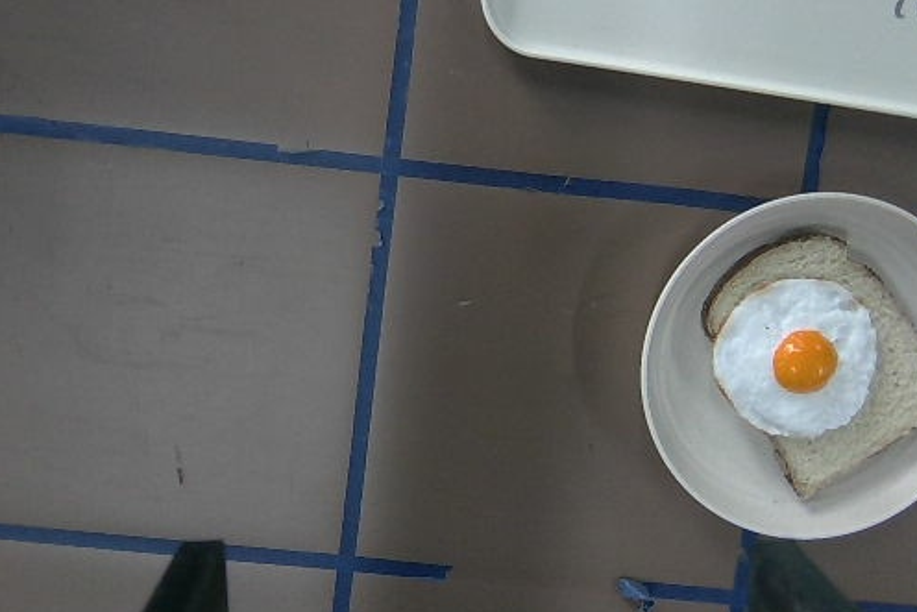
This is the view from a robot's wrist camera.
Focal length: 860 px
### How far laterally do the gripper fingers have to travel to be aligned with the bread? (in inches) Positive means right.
10.7

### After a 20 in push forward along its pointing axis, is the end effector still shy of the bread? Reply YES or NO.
NO.

